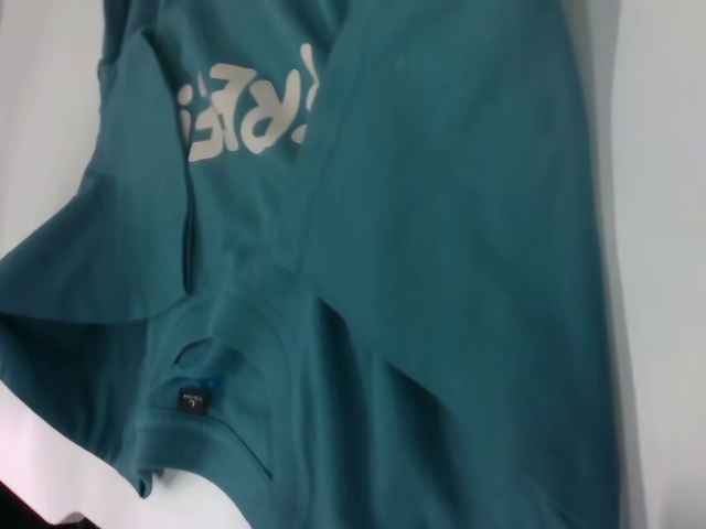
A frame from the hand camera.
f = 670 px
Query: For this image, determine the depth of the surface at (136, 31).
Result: 508 millimetres
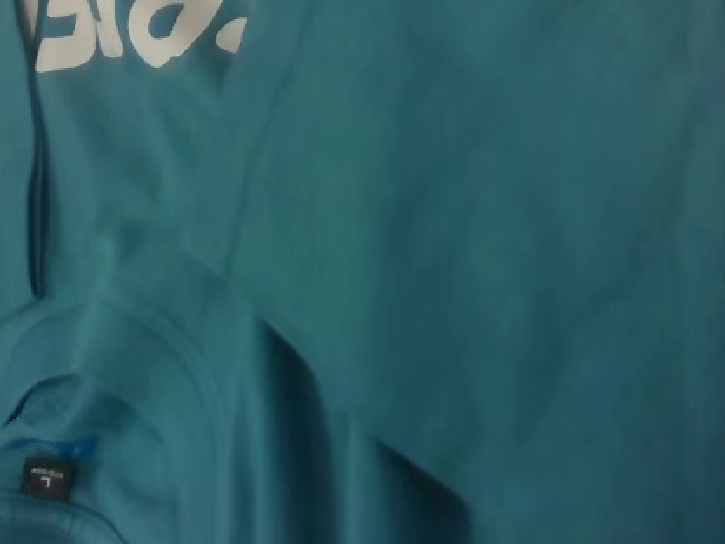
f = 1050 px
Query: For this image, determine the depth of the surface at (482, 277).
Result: 240 millimetres
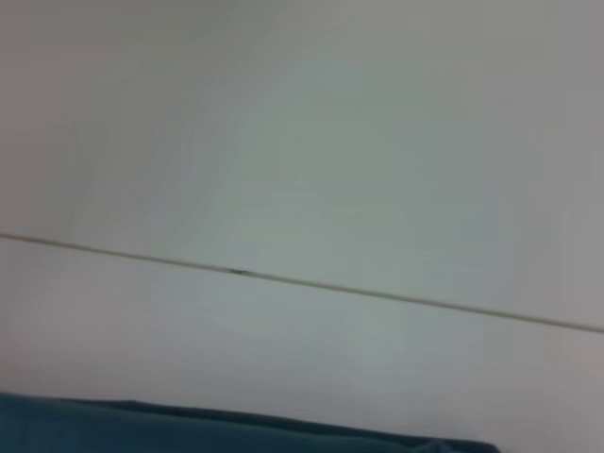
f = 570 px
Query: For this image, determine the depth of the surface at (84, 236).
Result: 382 millimetres
